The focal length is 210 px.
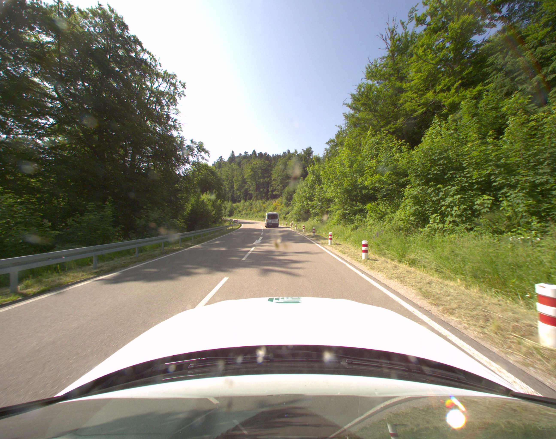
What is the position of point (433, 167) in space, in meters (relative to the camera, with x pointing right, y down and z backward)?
(6.96, -2.32, -9.56)

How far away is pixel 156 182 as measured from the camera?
25.2 metres

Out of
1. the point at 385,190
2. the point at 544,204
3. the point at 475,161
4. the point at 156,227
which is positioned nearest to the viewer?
the point at 544,204

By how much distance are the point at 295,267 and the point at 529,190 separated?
8686 millimetres

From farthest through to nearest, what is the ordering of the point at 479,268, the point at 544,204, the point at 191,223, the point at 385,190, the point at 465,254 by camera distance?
1. the point at 191,223
2. the point at 385,190
3. the point at 544,204
4. the point at 465,254
5. the point at 479,268

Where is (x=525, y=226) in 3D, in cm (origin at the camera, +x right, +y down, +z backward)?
(718, 25, -613)

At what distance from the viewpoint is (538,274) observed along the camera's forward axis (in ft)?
13.7

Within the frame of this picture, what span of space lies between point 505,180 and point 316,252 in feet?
21.7

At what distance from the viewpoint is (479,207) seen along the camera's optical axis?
7723 millimetres

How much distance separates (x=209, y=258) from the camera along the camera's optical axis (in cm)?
834

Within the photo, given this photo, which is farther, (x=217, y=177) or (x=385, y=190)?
(x=217, y=177)

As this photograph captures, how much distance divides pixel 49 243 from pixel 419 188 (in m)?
15.0

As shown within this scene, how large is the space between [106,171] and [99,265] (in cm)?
1995

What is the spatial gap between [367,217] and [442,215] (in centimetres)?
626

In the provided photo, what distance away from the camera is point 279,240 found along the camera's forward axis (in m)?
14.9

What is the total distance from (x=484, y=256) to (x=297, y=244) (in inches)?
327

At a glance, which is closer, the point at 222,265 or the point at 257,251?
the point at 222,265

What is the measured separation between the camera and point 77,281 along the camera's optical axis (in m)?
5.54

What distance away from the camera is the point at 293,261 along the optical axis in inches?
293

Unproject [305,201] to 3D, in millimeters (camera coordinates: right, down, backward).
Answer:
(4202, -3050, -37637)

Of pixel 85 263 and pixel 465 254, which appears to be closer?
pixel 465 254

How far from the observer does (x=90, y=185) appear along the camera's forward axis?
1990 centimetres

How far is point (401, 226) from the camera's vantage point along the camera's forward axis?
982cm
